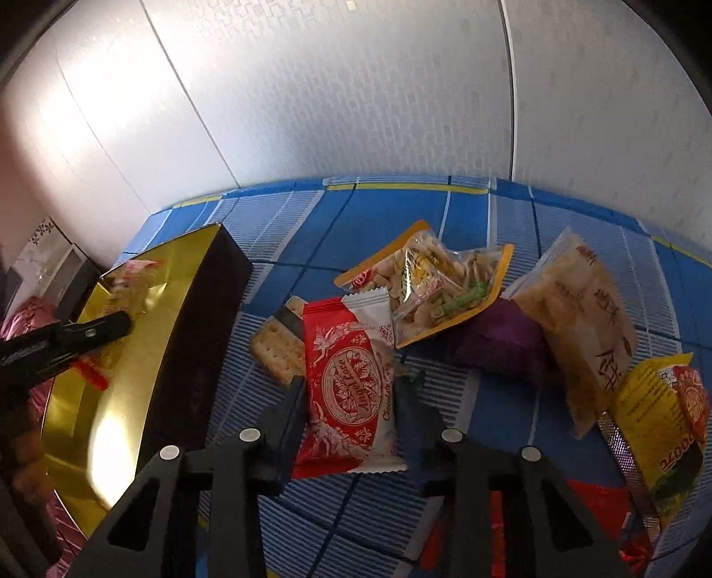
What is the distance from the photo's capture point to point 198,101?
25.8cm

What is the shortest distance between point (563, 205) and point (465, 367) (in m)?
0.187

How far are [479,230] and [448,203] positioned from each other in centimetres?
4.2

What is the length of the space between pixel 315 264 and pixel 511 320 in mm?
152

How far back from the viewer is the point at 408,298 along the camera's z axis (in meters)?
0.141

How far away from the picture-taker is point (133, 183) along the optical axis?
1.518ft

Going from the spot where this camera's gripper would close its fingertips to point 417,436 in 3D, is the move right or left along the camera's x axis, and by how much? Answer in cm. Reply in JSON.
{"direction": "right", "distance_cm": 1.9}

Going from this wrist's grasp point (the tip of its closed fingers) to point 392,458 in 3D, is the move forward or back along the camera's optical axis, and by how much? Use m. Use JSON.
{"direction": "back", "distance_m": 0.035}

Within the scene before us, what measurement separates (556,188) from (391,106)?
0.644ft

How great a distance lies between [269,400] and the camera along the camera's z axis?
0.521ft

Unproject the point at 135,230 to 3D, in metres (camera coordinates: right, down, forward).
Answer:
(-0.717, -0.262, 0.679)

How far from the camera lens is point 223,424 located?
0.513ft

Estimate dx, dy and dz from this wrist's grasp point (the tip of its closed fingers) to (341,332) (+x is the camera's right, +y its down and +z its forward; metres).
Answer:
(-0.005, -0.026, -0.009)

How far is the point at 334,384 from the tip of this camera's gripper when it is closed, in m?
0.024

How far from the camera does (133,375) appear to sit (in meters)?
0.211

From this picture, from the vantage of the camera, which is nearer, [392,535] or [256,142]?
[392,535]

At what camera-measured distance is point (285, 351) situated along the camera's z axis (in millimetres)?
154

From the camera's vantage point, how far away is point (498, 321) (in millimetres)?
118

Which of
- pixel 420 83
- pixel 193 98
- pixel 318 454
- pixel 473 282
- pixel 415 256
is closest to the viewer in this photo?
pixel 318 454

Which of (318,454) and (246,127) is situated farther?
(246,127)

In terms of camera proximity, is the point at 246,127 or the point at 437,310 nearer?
the point at 437,310

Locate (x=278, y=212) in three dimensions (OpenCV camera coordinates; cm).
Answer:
(-7.9, -10.7, 28.4)

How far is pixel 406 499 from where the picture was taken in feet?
0.351

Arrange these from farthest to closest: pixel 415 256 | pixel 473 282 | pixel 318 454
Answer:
pixel 415 256, pixel 473 282, pixel 318 454

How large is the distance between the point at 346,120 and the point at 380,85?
59 mm

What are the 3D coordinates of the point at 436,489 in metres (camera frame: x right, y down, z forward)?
(0.024, 0.050, 0.061)

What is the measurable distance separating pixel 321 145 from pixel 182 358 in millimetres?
279
